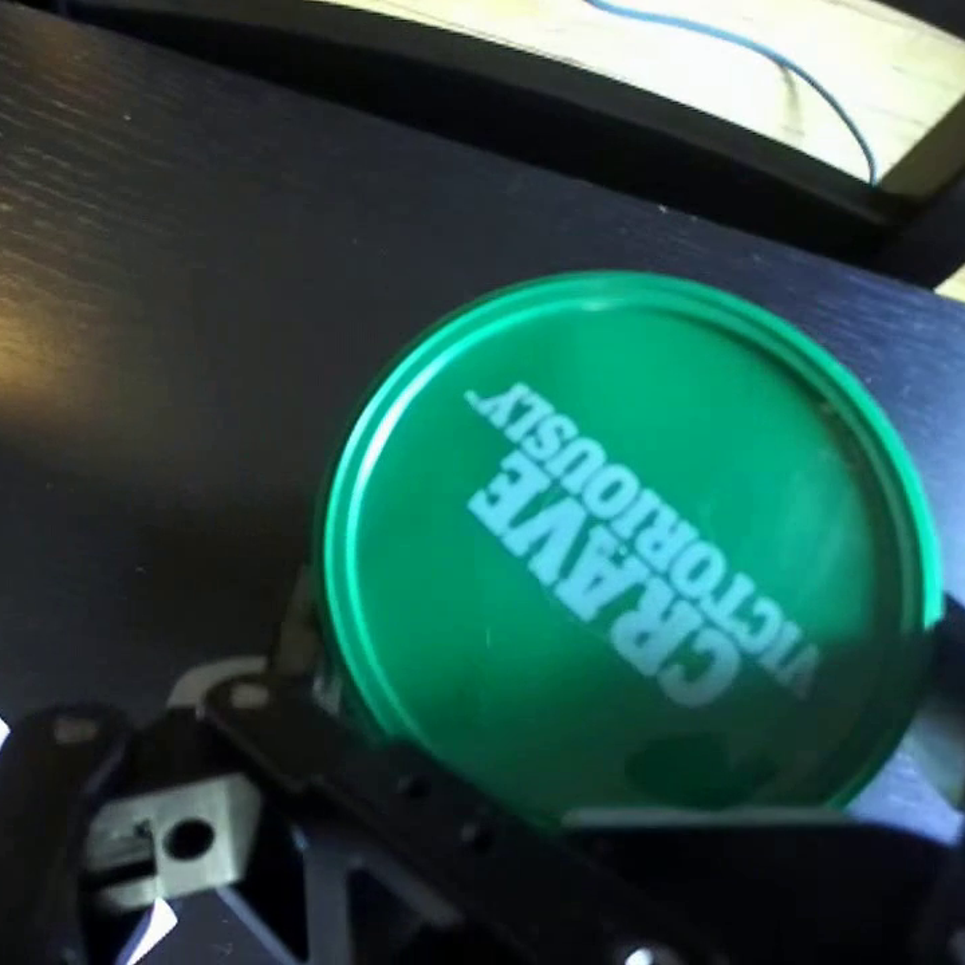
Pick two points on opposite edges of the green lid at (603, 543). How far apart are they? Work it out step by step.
Physical size ≈ 8.8 cm
Endpoints: (321, 560), (931, 525)
Size in the image = √((931 - 321)² + (560 - 525)²) = 611 px
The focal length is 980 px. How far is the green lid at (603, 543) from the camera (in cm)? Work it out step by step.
Distance from the camera = focal length × physical size / size in the image = 980 × 8.8 / 611 = 14.1 cm
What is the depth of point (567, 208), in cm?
36.2
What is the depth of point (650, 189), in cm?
41.9
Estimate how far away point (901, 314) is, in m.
0.375
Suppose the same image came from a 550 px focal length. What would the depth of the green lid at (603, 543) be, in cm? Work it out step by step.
Distance from the camera = focal length × physical size / size in the image = 550 × 8.8 / 611 = 7.9 cm
